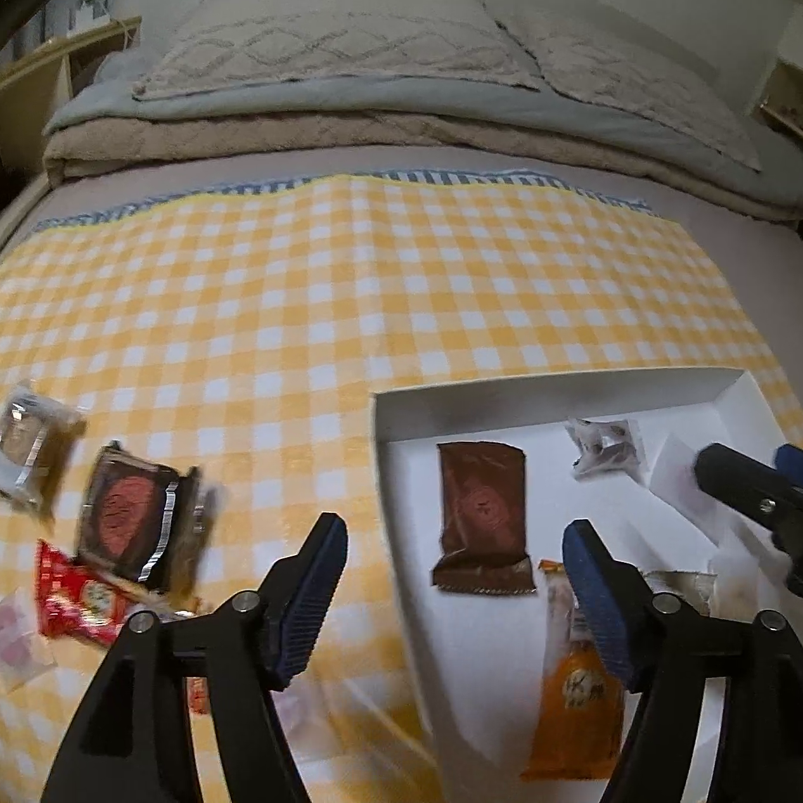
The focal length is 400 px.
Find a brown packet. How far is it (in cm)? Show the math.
Pixel: (483, 518)
Edge pixels: (442, 519), (525, 519)
Apparent size = 525 − 442 = 83 px
Physical size ≈ 4.3 cm
Depth = focal length × physical size ÷ apparent size = 400 × 4.3 ÷ 83 = 20.7 cm
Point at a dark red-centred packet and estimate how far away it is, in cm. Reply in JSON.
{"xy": [127, 518], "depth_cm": 14.0}
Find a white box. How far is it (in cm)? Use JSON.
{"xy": [732, 391], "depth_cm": 25.8}
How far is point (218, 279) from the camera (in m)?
0.262
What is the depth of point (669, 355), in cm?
29.8
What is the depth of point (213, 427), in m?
0.204
